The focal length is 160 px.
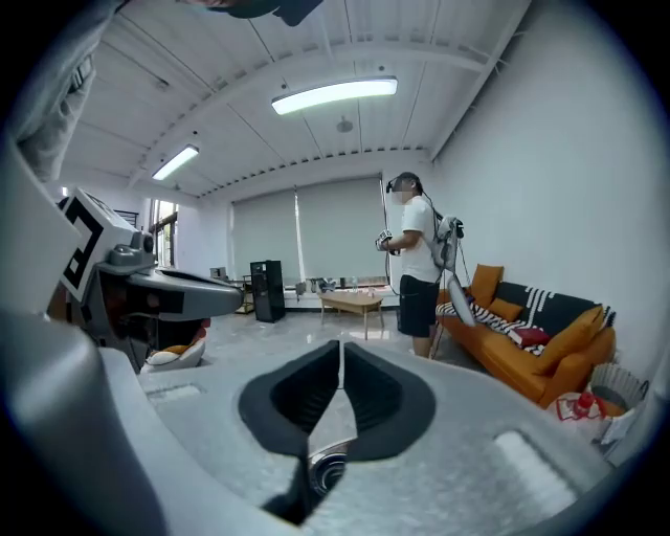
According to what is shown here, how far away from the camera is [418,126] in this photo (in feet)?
6.30

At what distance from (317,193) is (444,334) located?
3382mm

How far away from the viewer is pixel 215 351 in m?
1.61

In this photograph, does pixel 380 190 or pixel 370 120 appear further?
pixel 380 190

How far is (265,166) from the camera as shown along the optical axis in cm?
286.4

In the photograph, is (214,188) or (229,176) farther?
(214,188)

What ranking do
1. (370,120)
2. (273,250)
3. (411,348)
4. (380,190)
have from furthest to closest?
(273,250)
(380,190)
(370,120)
(411,348)

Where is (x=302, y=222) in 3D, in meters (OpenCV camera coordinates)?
(-0.768, -0.878, 3.320)

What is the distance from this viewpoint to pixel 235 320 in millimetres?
2713

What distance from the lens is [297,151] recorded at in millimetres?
2521

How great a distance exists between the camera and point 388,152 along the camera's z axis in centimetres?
266.5

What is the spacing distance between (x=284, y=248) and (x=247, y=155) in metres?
2.02

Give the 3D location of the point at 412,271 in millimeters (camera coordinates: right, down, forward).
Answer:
(532, 61, 1054)

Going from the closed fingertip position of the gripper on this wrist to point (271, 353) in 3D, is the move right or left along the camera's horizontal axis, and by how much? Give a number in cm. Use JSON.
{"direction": "left", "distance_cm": 78.0}

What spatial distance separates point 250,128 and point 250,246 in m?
2.53

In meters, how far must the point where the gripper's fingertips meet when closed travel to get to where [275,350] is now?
2.06

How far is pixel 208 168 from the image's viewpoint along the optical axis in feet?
7.78

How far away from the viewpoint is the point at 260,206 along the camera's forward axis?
346.2cm

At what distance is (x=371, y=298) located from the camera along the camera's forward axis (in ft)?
7.05

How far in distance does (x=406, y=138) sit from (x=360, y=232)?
6.515 ft

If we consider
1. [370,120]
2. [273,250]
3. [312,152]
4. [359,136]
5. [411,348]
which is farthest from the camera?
[273,250]

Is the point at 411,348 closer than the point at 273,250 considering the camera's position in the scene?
Yes

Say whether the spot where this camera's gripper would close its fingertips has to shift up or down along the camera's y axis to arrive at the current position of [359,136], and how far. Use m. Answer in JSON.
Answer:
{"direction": "up", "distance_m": 2.205}

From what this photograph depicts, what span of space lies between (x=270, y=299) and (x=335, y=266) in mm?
1422

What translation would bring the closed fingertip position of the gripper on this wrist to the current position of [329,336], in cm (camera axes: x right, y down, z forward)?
(-10.7, 95.8, 194.9)

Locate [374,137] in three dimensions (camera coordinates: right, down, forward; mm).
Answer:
(635, -2173, 2288)

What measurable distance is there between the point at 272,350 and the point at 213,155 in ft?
10.98
